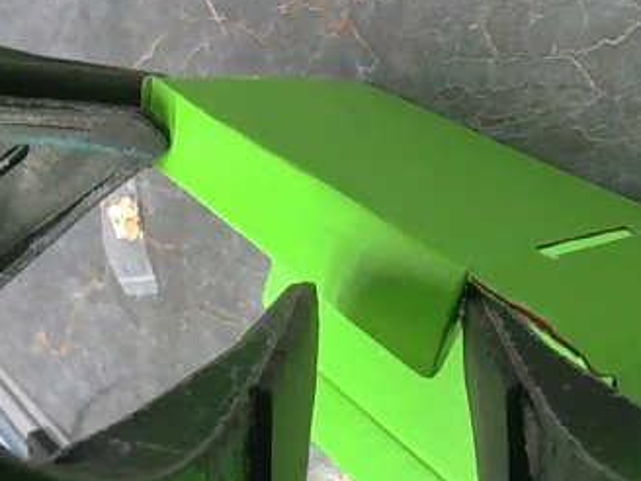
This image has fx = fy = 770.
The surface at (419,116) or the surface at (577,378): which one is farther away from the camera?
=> The surface at (419,116).
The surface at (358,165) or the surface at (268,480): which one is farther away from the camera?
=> The surface at (358,165).
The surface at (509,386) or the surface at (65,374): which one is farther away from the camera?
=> The surface at (65,374).
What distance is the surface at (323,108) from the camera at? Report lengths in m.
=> It's 0.213 metres away.
